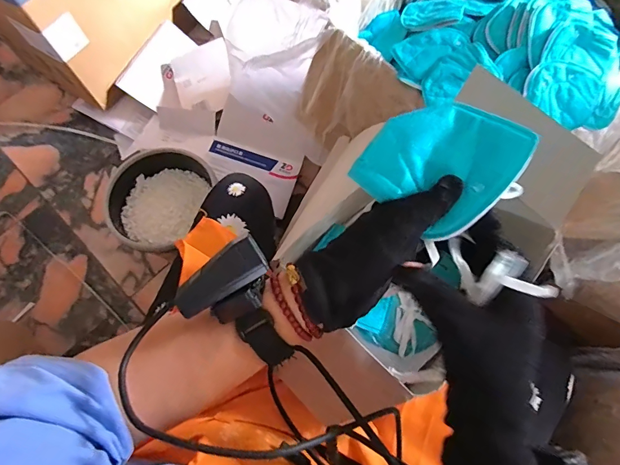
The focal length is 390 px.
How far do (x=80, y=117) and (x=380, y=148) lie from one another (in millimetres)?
1188

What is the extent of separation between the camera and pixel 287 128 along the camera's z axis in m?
1.03

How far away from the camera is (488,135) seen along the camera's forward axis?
1.013ft

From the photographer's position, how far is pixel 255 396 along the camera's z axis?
17.98 inches

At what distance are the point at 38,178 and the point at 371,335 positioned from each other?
108.3 centimetres

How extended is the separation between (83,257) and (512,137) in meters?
1.06

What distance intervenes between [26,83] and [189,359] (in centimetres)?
136.0

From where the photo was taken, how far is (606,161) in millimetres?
638

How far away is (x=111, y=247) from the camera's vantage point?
3.448ft

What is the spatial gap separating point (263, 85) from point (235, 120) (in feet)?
1.16

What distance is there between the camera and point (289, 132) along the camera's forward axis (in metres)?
1.03

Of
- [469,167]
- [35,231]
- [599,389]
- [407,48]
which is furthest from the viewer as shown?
[35,231]

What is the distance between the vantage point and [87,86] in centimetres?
106.5

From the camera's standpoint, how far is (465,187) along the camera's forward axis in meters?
0.31

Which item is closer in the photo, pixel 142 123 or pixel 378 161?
pixel 378 161

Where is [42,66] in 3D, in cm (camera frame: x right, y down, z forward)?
(-79.1, -48.9, 114.6)

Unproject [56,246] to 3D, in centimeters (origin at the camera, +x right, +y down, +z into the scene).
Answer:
(-67.8, 3.8, 103.5)

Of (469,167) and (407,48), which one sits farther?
(407,48)

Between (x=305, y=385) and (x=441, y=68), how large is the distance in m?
0.49

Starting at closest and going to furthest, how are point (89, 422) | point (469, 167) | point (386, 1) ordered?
1. point (89, 422)
2. point (469, 167)
3. point (386, 1)

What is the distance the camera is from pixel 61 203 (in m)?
1.08

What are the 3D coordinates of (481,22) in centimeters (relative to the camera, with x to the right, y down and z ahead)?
(27.6, -33.7, 62.2)
